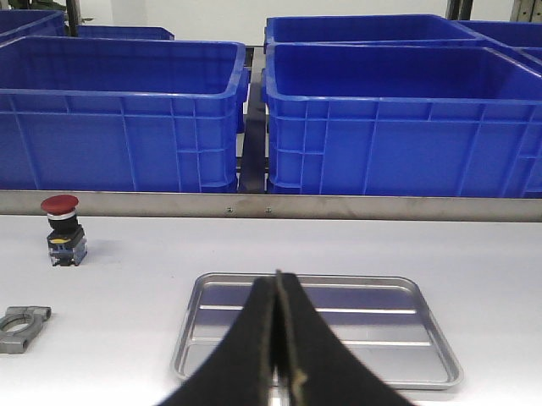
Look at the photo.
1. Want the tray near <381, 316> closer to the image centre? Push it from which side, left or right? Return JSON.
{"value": "right"}
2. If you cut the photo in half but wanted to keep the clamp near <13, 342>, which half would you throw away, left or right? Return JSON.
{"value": "right"}
